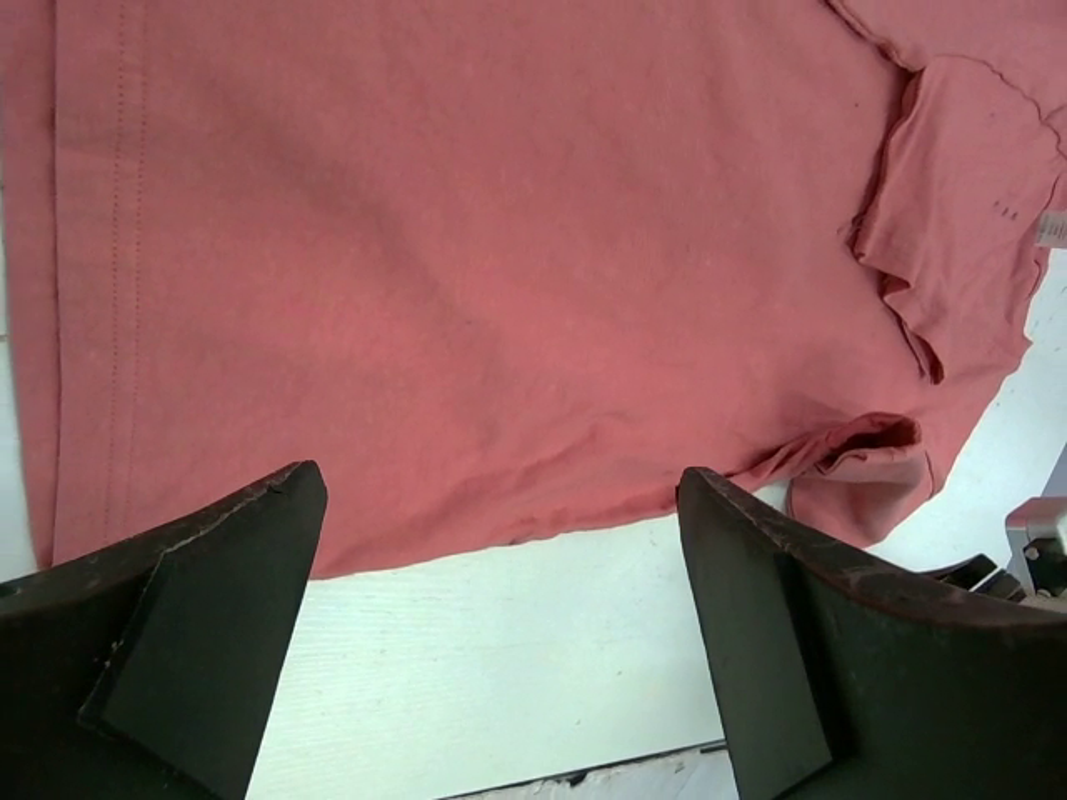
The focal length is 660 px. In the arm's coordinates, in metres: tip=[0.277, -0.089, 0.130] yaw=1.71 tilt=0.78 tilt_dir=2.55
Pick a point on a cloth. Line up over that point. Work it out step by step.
Cloth: pixel (509, 262)
Going straight down, the gripper lands at: (339, 367)
Error right in the picture ≈ 0.070 m
Error up in the picture ≈ 0.034 m
Picture right, in the arm's axes = (cos(yaw), sin(yaw)) = (cos(1.71), sin(1.71)) = (-0.139, 0.990)
Picture up, in the arm's axes = (-sin(yaw), cos(yaw)) = (-0.990, -0.139)
Move = error right × picture right + error up × picture up = 0.070 × (-0.139, 0.990) + 0.034 × (-0.990, -0.139) = (-0.043, 0.065) m
New position = tip + move = (0.277, -0.089) + (-0.043, 0.065) = (0.234, -0.024) m
Length of the move = √((-0.043)² + 0.065²) = 0.078 m
Lined up before the move (within 0.02 m)? 0.078 ≥ 0.02, so no
